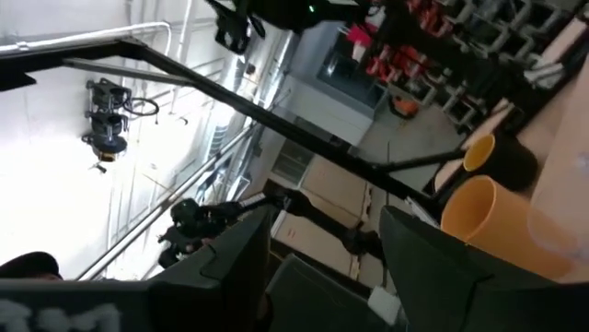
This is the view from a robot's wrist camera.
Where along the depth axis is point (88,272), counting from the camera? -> Around 238.4 cm.
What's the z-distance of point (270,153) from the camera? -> Around 490.6 cm.
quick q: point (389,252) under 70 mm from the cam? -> No.
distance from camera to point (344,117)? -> Around 512.3 cm.
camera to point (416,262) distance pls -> Around 7.9 cm.
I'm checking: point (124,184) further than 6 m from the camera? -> No.
